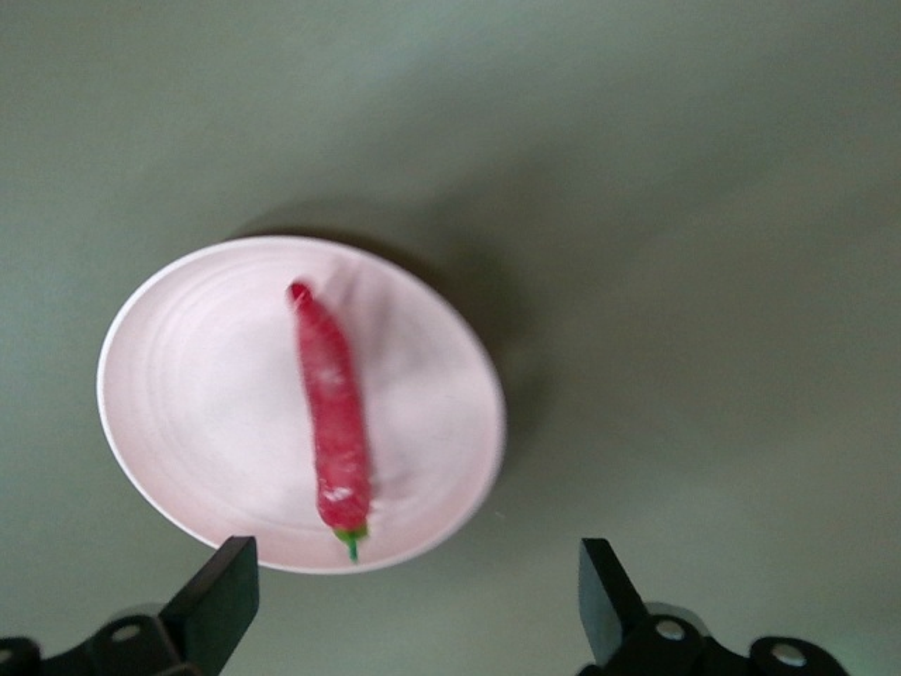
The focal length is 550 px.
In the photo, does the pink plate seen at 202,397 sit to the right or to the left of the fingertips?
left
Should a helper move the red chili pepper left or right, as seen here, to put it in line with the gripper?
right
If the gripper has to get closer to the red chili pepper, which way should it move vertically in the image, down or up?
up
